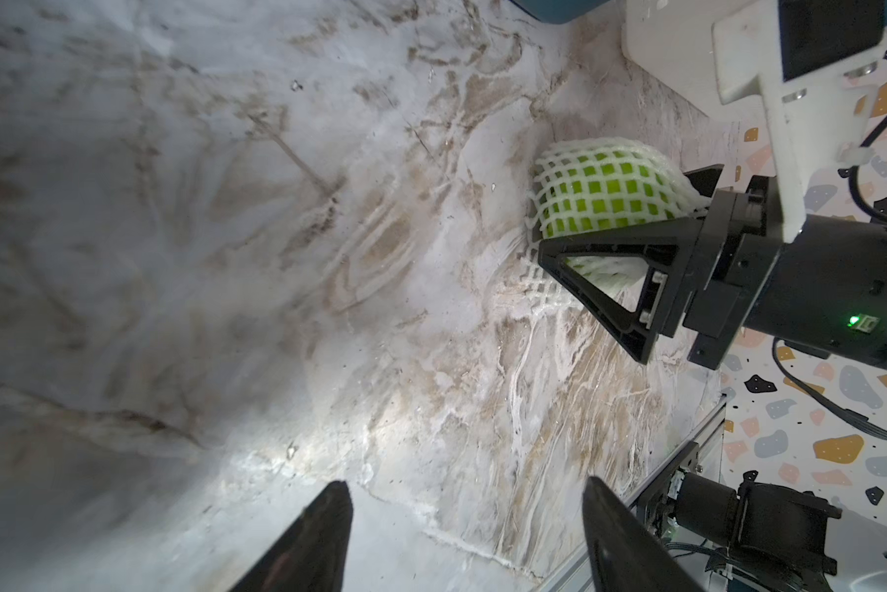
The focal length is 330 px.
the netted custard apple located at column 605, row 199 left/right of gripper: right
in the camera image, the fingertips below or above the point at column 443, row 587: above
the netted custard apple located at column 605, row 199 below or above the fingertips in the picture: above
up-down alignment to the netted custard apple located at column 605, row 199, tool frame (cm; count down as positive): -5
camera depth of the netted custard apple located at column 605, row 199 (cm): 19
